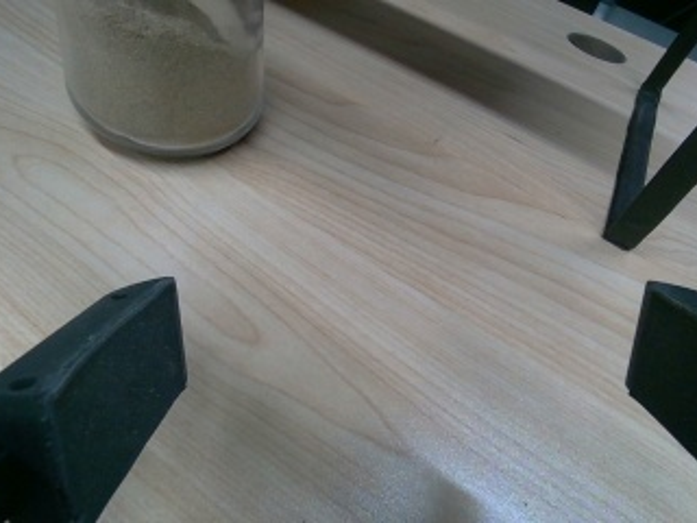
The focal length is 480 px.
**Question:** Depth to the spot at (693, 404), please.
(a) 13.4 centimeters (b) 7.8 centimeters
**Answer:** b

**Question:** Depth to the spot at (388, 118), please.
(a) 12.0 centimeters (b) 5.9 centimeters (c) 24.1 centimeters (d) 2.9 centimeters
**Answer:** c

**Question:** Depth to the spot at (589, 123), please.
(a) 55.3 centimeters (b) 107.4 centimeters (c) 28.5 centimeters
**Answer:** c

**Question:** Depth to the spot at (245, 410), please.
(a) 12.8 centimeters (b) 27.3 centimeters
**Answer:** a

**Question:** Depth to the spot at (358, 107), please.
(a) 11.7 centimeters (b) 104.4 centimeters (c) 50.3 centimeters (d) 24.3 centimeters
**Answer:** d

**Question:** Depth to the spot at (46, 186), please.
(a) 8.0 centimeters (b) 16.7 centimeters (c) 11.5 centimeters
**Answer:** b

